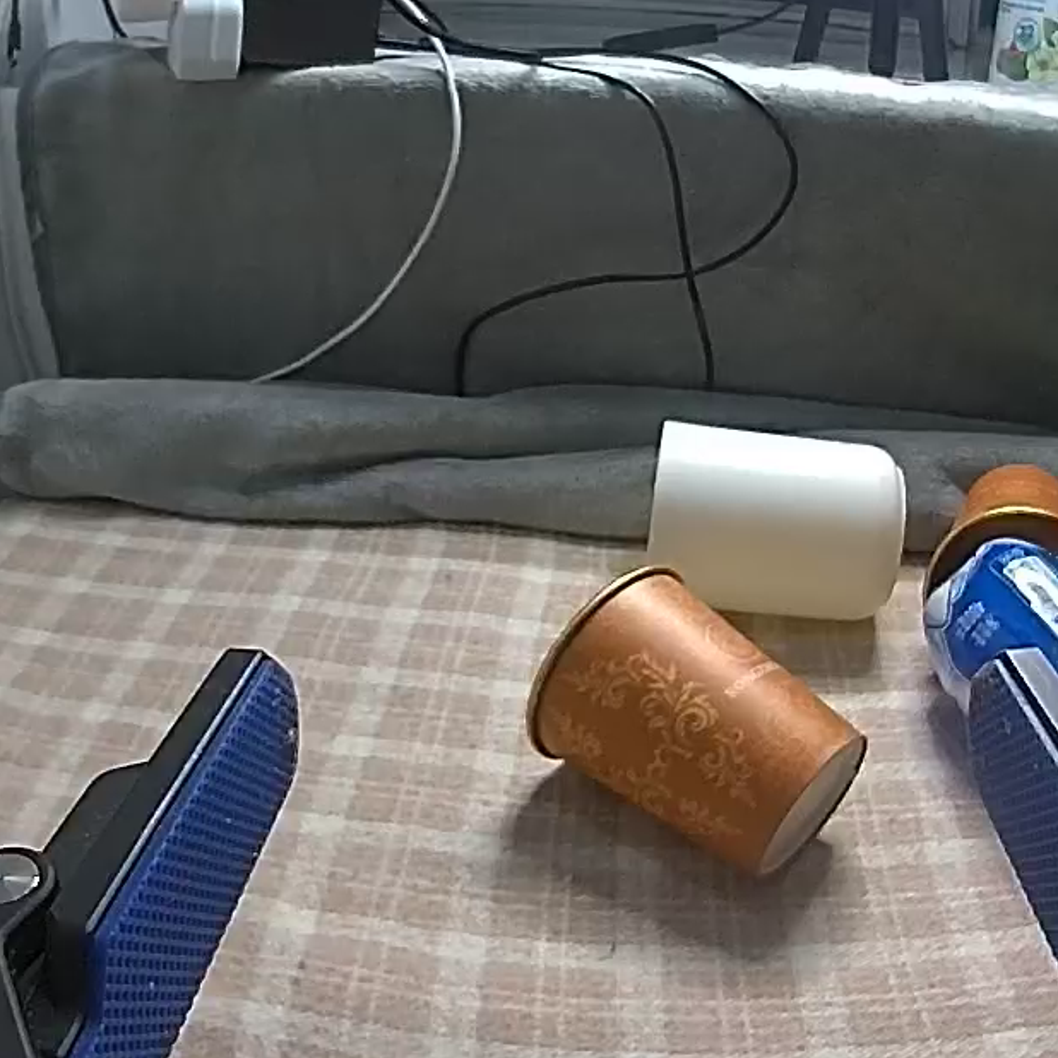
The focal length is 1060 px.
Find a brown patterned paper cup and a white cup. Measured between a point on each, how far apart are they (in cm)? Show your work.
Brown patterned paper cup: at (658, 699), depth: about 29.0 cm
White cup: at (762, 523), depth: about 39.1 cm
Offset in the image plane: about 5.5 cm
Depth offset = 39.1 - 29.0 = 10.1 cm
Total distance = sqrt(offset in the image plane^2 + depth offset^2) = sqrt(5.5^2 + 10.1^2) = 11.5 cm
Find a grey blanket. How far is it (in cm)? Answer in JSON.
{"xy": [545, 459], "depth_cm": 47.2}
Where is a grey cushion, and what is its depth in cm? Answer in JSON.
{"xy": [1010, 259], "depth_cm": 47.1}
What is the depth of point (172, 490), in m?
0.45
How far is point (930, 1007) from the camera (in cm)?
24.3
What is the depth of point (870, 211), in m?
0.47
